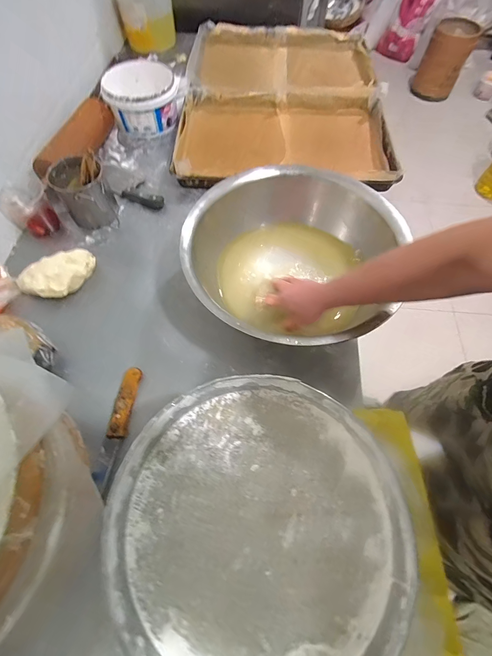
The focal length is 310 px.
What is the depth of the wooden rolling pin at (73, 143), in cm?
84.1
